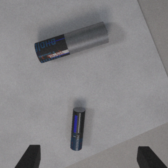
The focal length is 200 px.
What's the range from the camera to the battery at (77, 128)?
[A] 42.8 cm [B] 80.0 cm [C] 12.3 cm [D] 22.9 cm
[D]
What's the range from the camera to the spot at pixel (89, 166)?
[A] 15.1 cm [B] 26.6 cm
[B]
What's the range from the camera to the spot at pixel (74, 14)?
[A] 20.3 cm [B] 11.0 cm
[A]
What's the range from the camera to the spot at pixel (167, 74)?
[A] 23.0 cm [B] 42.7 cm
[A]
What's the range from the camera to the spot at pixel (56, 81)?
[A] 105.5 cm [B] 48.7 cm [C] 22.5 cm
[C]
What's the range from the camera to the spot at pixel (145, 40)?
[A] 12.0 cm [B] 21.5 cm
[B]
